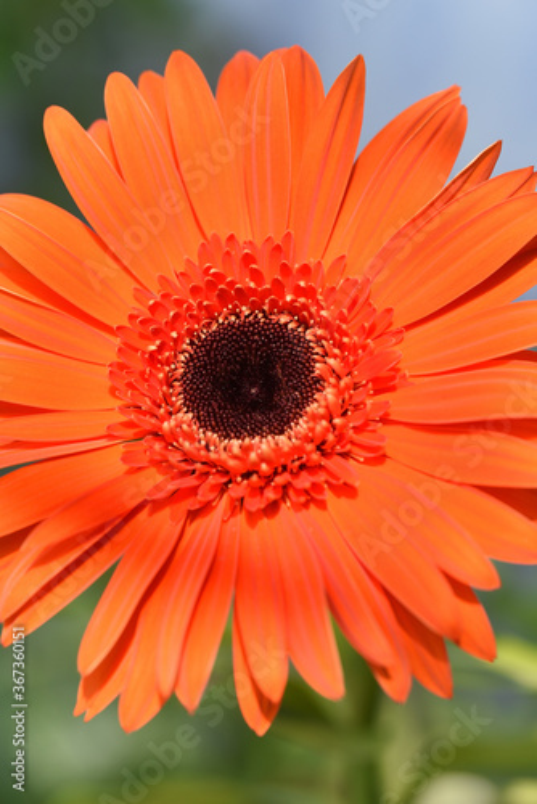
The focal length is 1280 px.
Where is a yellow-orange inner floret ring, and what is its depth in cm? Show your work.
Location: (274, 306)
Edge pixels: (122, 412), (399, 335)
Apparent size = √((399 - 122)² + (412 - 335)²) = 288 px
Physical size ≈ 4.5 cm
Depth = focal length × physical size / apparent size = 1280 × 4.5 / 288 = 20.0 cm
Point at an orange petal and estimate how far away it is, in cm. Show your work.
Location: (327, 163)
Edge pixels: (301, 259), (357, 57)
Apparent size = √((357 - 301)² + (259 - 57)²) = 210 px
Physical size ≈ 3.3 cm
Depth = focal length × physical size / apparent size = 1280 × 3.3 / 210 = 20.1 cm
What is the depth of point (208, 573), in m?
0.18
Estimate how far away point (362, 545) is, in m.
0.17
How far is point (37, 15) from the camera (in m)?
0.29
